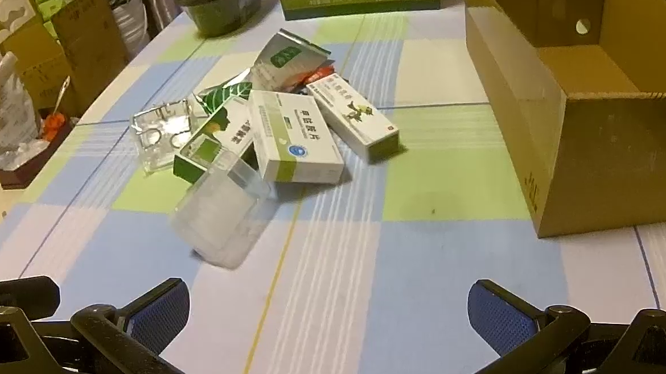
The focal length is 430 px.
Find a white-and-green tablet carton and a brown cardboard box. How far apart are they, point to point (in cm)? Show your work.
White-and-green tablet carton: pixel (294, 142), depth ~ 38.7 cm
Brown cardboard box: pixel (629, 119), depth ~ 22.4 cm
Offset across the image ~ 22.6 cm
Depth offset = 38.7 - 22.4 = 16.3 cm
Straight-line distance = sqrt(offset across the image**2 + depth offset**2) = sqrt(22.6**2 + 16.3**2) = 27.9 cm
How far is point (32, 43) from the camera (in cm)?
107.5
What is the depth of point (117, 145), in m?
0.527
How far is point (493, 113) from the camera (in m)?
0.439
